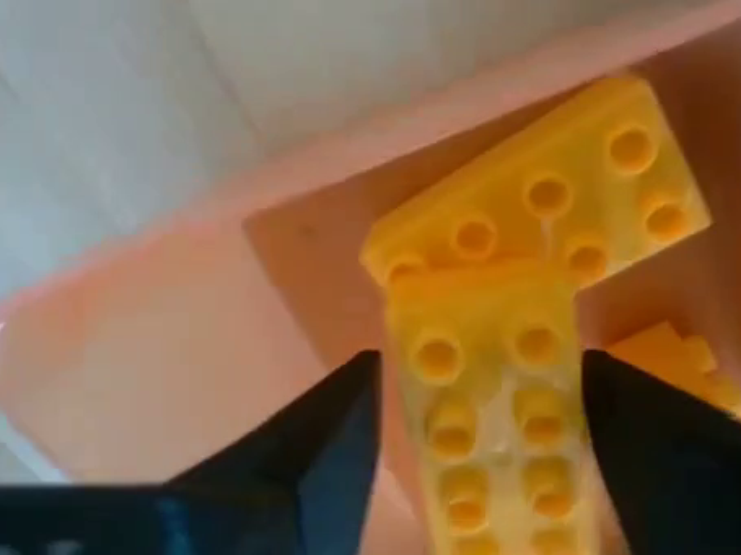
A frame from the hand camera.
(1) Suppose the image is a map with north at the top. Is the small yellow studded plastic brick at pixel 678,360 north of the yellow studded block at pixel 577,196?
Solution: no
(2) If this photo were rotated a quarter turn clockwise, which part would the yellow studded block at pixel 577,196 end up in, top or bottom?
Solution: bottom
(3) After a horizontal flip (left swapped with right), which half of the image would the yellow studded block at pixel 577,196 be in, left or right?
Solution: left
